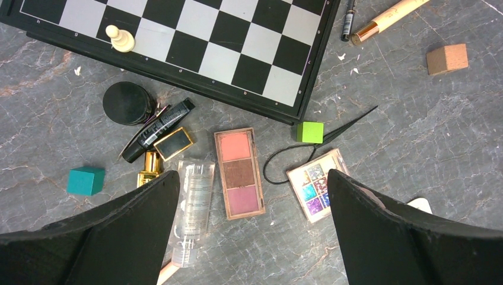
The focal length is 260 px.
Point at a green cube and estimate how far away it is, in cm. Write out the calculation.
Location: (86, 178)
Opposite edges: (84, 194), (87, 167)
Apparent size = √((87 - 84)² + (194 - 167)²) = 27 px
True size ≈ 3.0 cm
Depth = focal length · true size / apparent size = 260 · 3.0 / 27 = 28.9 cm
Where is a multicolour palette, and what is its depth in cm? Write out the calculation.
Location: (236, 151)
Opposite edges: (233, 130), (246, 216)
Apparent size = √((246 - 233)² + (216 - 130)²) = 87 px
True size ≈ 10.6 cm
Depth = focal length · true size / apparent size = 260 · 10.6 / 87 = 31.7 cm
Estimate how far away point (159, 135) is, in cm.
28.3
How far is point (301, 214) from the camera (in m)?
0.324
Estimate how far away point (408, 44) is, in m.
0.338
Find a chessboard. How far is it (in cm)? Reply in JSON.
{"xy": [235, 50], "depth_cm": 27.2}
